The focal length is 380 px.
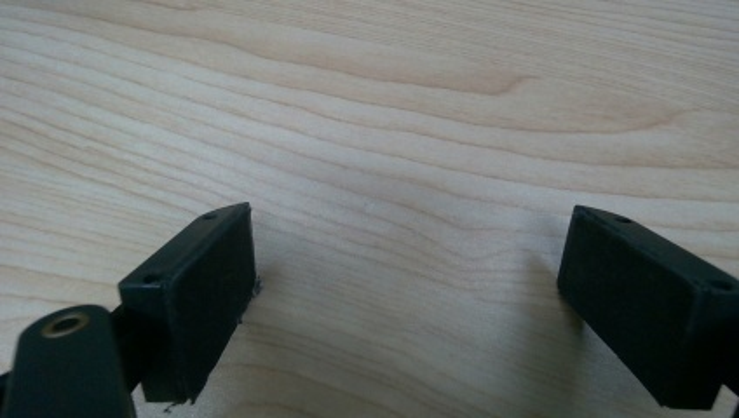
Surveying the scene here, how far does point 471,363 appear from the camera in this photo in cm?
9.3

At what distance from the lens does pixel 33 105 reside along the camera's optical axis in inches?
5.23

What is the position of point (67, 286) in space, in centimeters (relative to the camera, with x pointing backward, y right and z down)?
(-10.3, -8.3, 2.1)

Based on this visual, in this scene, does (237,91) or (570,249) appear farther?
(237,91)

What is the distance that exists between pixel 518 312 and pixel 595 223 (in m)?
0.033

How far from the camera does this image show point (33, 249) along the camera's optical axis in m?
0.108

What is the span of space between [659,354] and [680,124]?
0.326 ft

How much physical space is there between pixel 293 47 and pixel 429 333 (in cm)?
11.4

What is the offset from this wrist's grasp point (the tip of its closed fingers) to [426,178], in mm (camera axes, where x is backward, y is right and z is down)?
(-5, 9, -16)

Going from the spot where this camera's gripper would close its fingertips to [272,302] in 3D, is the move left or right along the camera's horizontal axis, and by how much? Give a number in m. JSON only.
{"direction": "left", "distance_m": 0.034}

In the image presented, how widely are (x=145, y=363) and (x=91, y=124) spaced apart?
0.342 feet

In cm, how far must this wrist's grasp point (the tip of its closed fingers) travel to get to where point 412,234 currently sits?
0.5

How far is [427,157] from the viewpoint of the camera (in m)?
0.121

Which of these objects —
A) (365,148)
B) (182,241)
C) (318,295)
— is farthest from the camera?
(365,148)

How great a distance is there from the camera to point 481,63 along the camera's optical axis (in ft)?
0.459

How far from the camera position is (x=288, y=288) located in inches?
4.01

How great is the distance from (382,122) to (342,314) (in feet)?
0.211

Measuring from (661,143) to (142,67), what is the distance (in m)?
0.184

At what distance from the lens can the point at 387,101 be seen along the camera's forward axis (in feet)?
0.432

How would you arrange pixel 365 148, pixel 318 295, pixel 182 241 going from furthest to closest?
1. pixel 365 148
2. pixel 318 295
3. pixel 182 241

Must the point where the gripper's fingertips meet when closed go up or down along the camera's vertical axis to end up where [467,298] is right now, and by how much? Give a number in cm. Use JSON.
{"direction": "down", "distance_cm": 1.7}

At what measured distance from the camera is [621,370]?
3.60 inches

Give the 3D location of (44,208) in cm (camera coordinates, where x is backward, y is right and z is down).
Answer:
(-11.4, -9.8, 0.0)

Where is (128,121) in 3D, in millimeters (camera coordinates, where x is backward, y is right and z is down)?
(-129, -83, -30)

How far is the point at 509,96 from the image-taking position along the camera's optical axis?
0.434 feet

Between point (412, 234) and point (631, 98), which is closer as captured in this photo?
point (412, 234)

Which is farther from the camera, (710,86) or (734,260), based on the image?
(710,86)
